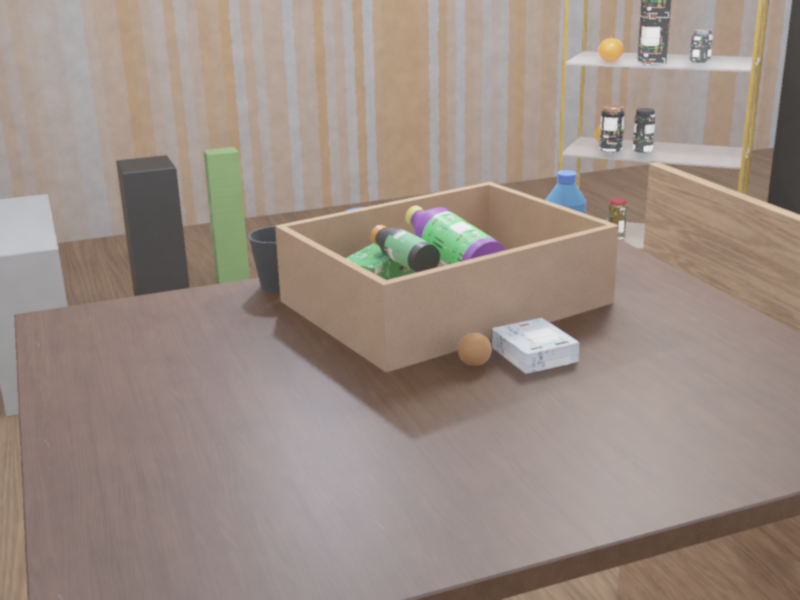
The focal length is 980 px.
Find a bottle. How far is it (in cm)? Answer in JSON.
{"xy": [451, 235], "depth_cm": 134.5}
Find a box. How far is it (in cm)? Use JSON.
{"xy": [534, 345], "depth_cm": 124.9}
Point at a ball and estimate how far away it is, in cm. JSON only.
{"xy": [474, 349], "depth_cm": 123.7}
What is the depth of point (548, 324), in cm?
131.0
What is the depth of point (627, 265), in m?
1.597
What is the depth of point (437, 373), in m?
1.245
